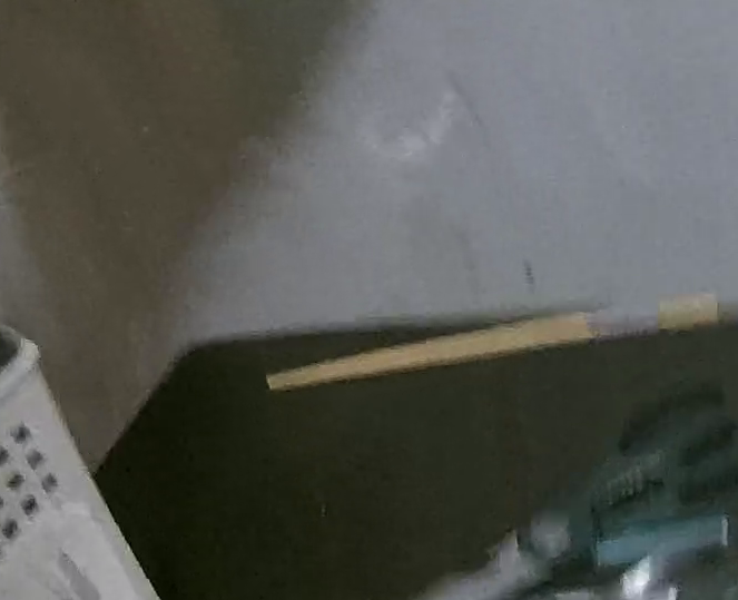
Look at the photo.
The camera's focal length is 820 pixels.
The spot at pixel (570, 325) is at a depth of 0.434 m.
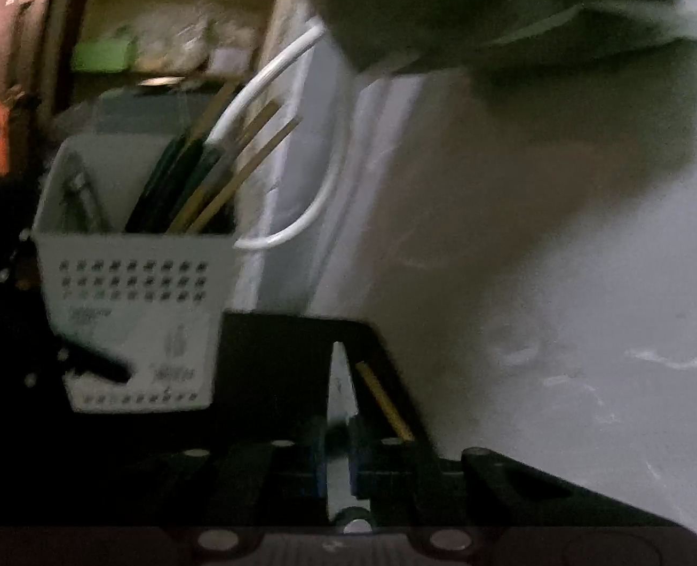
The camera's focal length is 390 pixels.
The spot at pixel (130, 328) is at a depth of 0.207 m.
